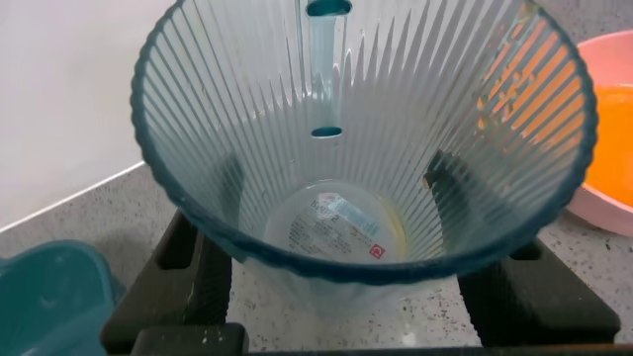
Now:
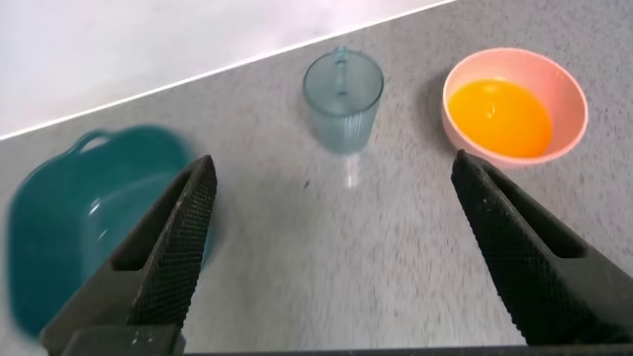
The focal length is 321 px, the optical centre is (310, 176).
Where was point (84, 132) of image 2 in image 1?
[15, 251]
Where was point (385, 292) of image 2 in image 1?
out of view
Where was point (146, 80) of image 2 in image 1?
[91, 170]
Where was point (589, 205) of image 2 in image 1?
out of view
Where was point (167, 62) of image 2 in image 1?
[112, 143]
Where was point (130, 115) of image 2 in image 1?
[73, 219]
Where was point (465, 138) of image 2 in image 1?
[598, 192]
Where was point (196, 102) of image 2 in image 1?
[155, 189]
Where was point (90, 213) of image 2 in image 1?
out of view
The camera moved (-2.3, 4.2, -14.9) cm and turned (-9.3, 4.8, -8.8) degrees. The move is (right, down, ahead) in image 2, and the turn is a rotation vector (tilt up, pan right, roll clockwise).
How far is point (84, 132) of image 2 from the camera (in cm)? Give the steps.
In image 1: (15, 251)
Lens distortion: small
Corrected for the turn = (15, 251) rotated by (9.3, -4.8, 8.8) degrees = (-39, 151)
Parallax in x = -39 - 84 = -123 px
Pixels from centre = -39 - 310 = -349 px
Depth = (focal length * move right - pixels from centre * move ahead) / parallax = (321 * (-2.3) - (-349) * (-14.9)) / (-123) = (-738.3 - 5200.1) / (-123) = -5938.4 / (-123) = 48.3 cm
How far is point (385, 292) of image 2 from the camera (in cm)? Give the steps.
In image 1: out of view, so can't triangulate
Estimated depth ≈ 35.4 cm
